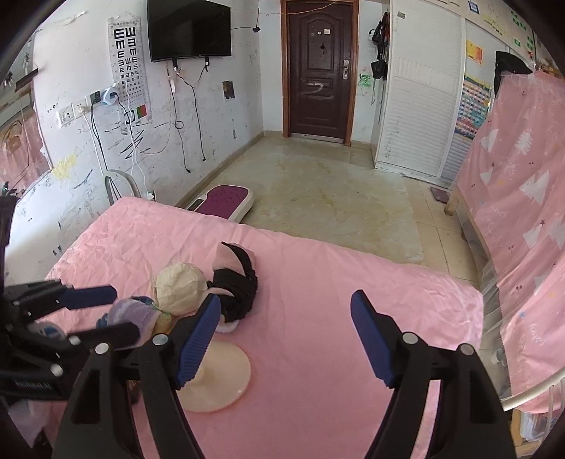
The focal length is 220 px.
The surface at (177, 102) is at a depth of 1.14 m.
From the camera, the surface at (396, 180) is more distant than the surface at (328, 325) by 1.72 m.
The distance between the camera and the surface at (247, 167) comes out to 2.04 m.
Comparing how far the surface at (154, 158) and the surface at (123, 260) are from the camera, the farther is the surface at (154, 158).
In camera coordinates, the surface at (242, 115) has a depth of 2.08 m.
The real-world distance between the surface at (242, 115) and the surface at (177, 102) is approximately 1.07 m.
